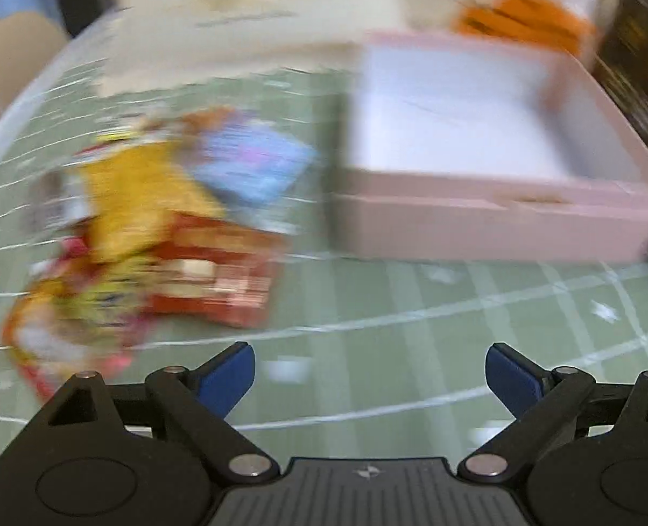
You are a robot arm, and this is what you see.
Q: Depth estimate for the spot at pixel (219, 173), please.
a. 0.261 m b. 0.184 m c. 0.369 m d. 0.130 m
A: a
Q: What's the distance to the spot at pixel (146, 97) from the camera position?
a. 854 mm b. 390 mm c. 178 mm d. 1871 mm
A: b
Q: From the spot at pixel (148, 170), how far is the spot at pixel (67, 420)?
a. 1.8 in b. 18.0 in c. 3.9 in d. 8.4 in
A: d
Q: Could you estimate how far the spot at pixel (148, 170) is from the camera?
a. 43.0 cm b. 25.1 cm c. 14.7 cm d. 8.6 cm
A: b
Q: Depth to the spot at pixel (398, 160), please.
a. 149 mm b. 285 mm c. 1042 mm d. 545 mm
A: b
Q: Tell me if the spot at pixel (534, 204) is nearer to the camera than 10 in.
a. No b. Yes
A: b
